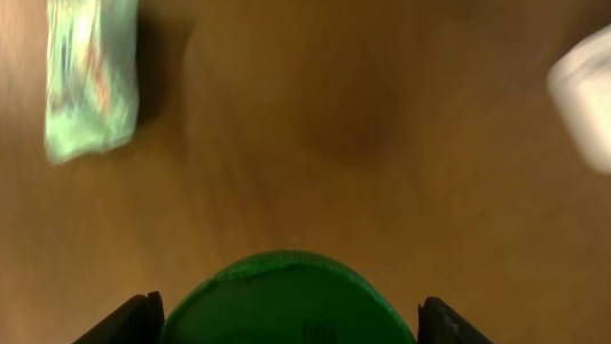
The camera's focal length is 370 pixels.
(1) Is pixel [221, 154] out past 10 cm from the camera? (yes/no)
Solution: Yes.
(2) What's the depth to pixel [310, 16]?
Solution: 29.2 cm.
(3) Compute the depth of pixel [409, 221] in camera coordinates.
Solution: 28.1 cm.
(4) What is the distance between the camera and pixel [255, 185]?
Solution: 28.0 cm.
